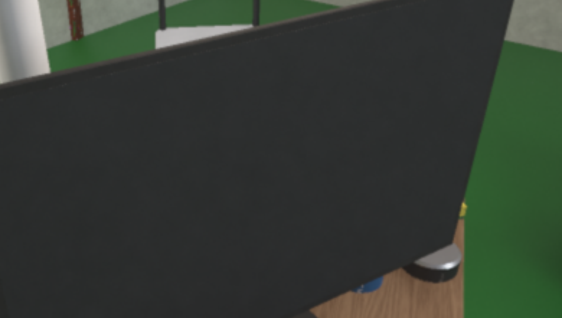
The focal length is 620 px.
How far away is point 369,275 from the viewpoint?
0.81 metres

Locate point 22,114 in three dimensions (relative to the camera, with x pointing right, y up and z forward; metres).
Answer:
(-0.188, 0.033, 0.428)

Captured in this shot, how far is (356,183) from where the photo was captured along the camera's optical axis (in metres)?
0.71

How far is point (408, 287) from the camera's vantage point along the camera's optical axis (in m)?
0.95

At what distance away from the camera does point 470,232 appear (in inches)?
86.78

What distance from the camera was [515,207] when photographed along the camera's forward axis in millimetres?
2348

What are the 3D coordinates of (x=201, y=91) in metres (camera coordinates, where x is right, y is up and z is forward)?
(-0.068, 0.057, 0.521)

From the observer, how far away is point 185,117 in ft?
1.71

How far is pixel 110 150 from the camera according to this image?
490 millimetres

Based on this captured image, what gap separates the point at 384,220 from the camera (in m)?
0.78

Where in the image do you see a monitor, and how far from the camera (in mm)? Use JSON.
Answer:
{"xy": [224, 200], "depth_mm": 596}
